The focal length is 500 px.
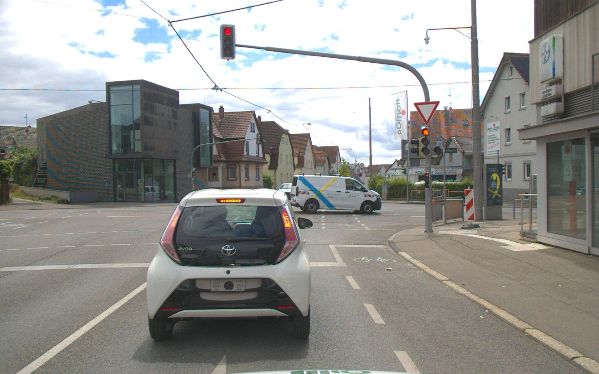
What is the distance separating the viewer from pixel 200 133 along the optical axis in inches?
2030

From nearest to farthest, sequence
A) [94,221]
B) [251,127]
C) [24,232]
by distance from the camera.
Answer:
[24,232]
[94,221]
[251,127]

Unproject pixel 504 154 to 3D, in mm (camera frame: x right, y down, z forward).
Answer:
(18670, -2590, 46892)

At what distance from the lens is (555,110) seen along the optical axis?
10351 millimetres

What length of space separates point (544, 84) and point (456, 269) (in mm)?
4892

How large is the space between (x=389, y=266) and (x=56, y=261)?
6.99 metres

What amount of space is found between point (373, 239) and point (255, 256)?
10426 millimetres

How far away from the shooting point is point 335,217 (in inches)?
974

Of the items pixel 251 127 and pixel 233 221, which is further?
pixel 251 127

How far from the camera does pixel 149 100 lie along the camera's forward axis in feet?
139

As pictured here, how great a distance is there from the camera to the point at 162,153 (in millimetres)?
44470

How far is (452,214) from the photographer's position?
21.8m

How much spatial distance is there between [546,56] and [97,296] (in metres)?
9.66

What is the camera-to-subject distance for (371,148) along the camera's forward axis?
190 feet

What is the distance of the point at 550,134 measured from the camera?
10665mm

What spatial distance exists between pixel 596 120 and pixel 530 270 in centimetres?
284

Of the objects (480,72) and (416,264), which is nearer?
(416,264)

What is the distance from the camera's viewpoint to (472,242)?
40.6 ft

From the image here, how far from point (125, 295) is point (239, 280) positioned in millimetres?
3132

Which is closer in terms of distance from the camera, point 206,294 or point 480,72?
point 206,294

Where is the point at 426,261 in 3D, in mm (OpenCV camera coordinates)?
(2471, 1493, 10172)

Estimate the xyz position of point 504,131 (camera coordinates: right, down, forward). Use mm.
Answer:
(18649, -4607, 46861)

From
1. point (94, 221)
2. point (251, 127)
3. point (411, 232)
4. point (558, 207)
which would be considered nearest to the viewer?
point (558, 207)
